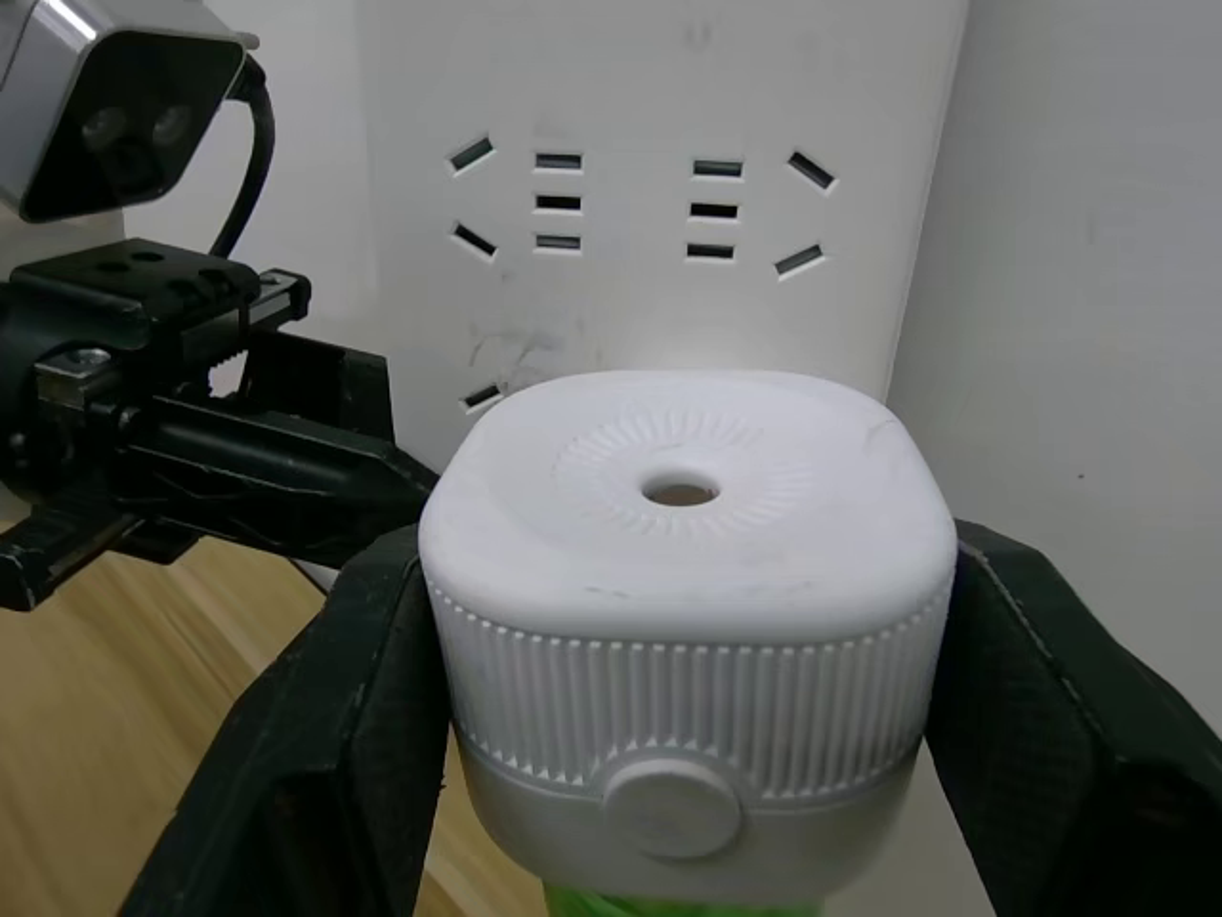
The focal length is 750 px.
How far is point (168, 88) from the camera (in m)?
0.13
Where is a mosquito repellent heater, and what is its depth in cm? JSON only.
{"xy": [682, 574], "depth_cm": 6.7}
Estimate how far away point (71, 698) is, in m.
0.35
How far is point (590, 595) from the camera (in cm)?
6.6
